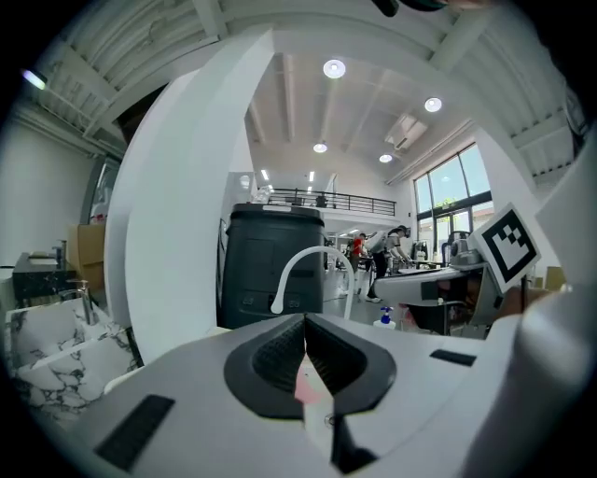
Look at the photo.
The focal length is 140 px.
range to the point at (225, 274)	0.68 m
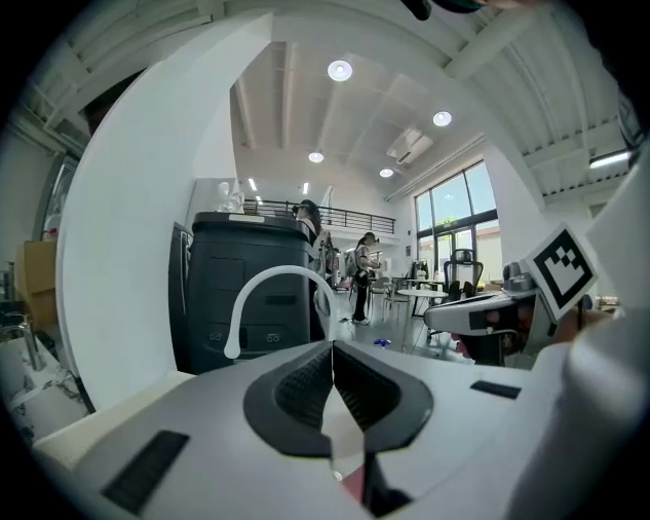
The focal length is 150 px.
range to the point at (441, 217)	4.71 m
